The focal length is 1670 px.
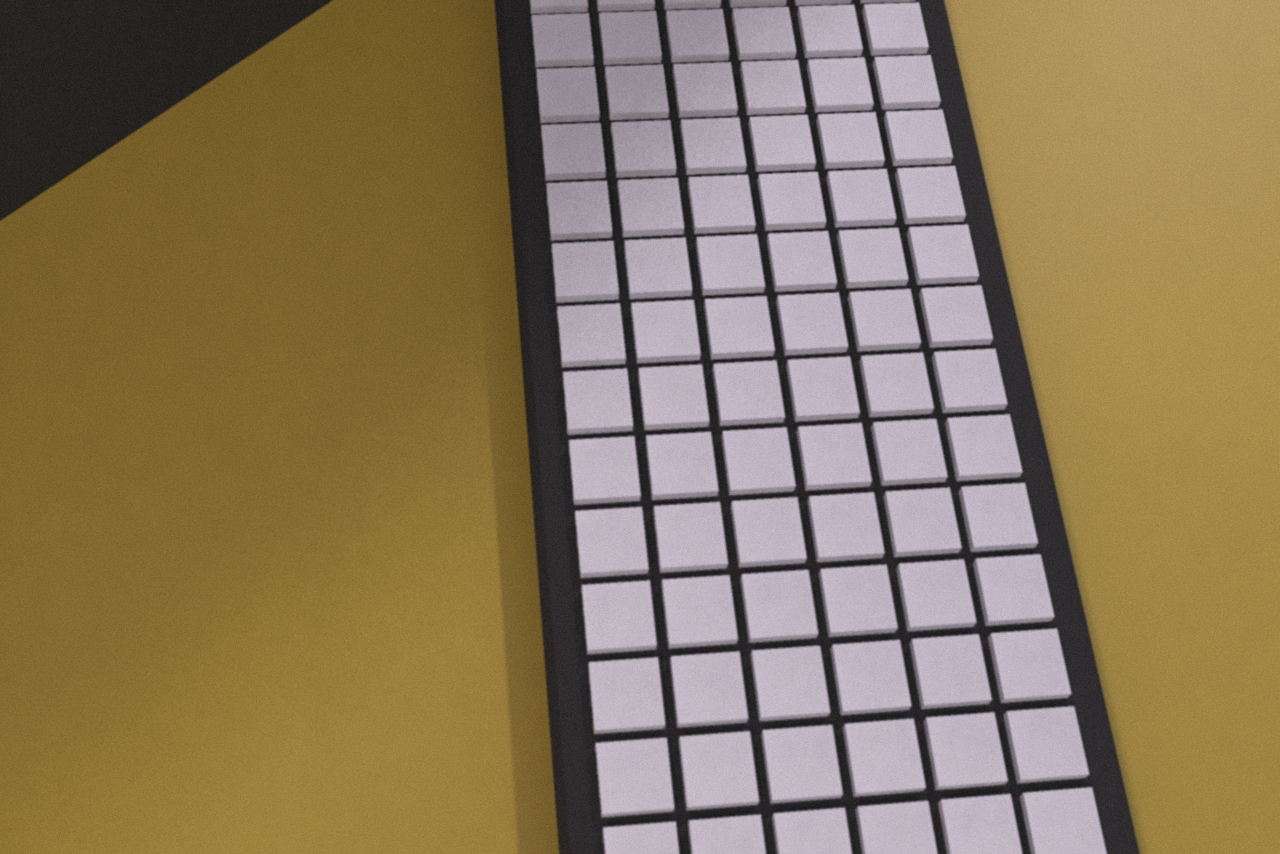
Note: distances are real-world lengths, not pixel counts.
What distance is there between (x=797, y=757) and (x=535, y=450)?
9.8 centimetres

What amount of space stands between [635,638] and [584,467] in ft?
0.148

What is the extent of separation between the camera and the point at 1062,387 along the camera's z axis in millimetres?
445

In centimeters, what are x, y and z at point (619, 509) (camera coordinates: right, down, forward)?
(-0.5, 2.0, 40.2)

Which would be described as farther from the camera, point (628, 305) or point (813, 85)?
point (813, 85)

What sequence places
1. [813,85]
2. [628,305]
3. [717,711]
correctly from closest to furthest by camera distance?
1. [717,711]
2. [628,305]
3. [813,85]

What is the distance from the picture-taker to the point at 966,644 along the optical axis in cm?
39.2

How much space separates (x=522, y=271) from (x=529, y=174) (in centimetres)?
3.0

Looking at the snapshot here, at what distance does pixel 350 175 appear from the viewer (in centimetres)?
46.0

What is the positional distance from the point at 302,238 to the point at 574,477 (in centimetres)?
10.8

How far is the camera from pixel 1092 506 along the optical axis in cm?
42.9

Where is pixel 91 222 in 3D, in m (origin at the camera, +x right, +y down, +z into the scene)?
(-0.147, -0.055, 0.448)

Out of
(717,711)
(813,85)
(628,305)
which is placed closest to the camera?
(717,711)

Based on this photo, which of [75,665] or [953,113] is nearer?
[75,665]

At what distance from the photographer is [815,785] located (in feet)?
1.228

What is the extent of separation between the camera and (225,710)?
0.390m

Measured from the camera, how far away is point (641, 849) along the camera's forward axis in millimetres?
365

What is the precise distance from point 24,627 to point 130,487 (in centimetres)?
4.2

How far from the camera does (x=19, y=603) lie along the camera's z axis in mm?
399

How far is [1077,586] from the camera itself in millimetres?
405

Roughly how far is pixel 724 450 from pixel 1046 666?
9.2 cm

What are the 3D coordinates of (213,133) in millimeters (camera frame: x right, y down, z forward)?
(-118, -81, 463)
